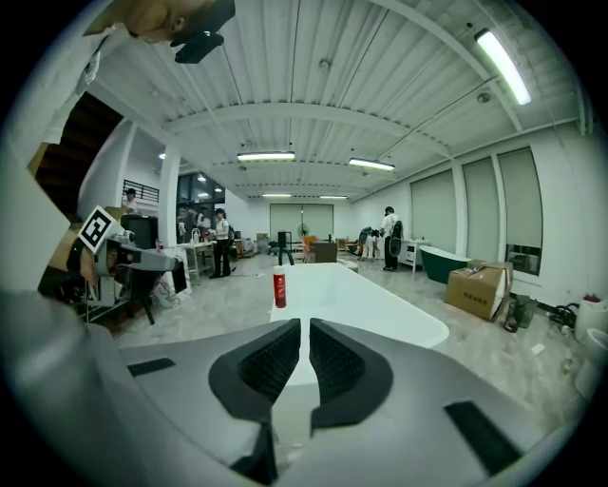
Find the distance between the surface at (244, 298) and the camera. (in meters)
2.03 m.
Which would the camera see as farther away: the surface at (419, 169) or the surface at (427, 306)?
The surface at (419, 169).
Depth-wise, which is further back, the surface at (291, 312) or the surface at (246, 243)?
The surface at (246, 243).
Checking: how far is the surface at (293, 209) from my camera right now (meters)?
5.49 m.
